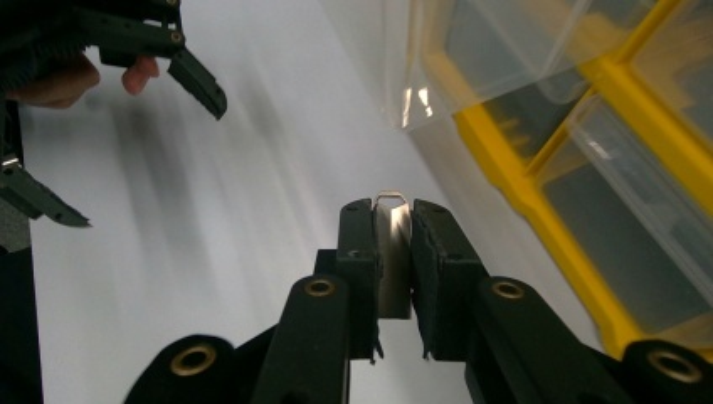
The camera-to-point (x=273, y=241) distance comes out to 25.1 cm.
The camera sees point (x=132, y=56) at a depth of 21.1 cm.
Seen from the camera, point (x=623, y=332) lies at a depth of 19.8 cm.
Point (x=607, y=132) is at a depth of 16.4 cm.
